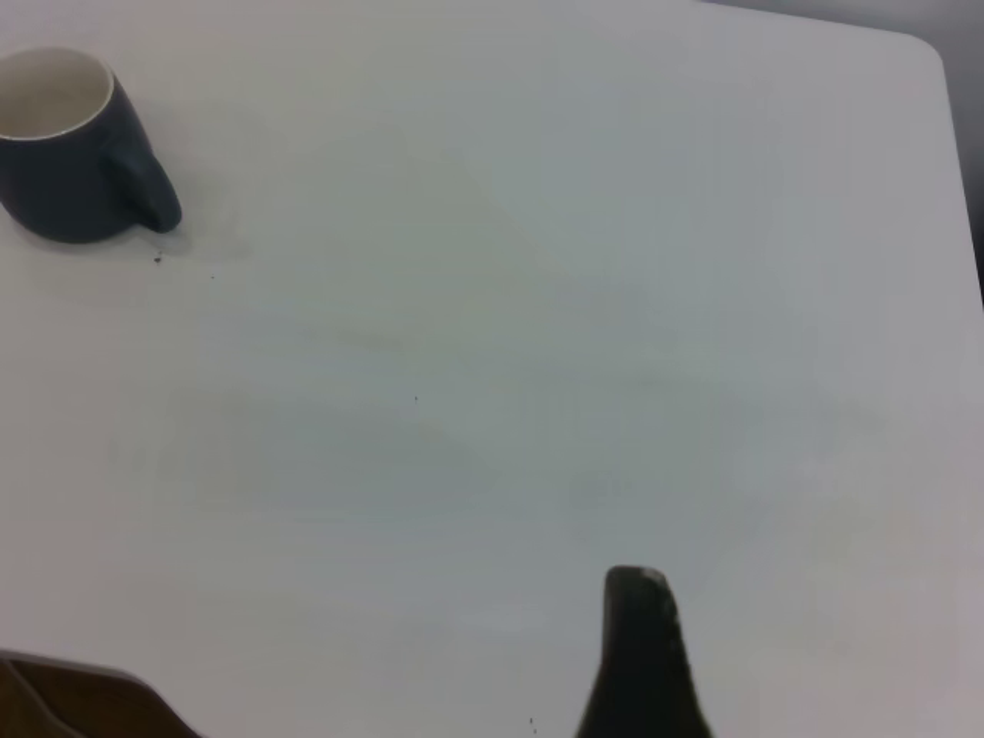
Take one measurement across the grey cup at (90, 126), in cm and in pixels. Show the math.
Real size ≈ 10.8 cm
Edges: (90, 56), (90, 242)
Size in the image = 242 − 56 = 186 px
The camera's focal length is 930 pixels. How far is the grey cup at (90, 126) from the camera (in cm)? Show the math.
Distance = focal length × real size / size in the image = 930 × 10.8 / 186 = 54.0 cm
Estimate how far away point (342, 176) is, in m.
0.623
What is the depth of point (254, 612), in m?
0.469
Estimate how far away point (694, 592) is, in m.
0.487
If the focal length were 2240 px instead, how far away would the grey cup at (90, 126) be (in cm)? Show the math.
Distance = focal length × real size / size in the image = 2240 × 10.8 / 186 = 130.1 cm
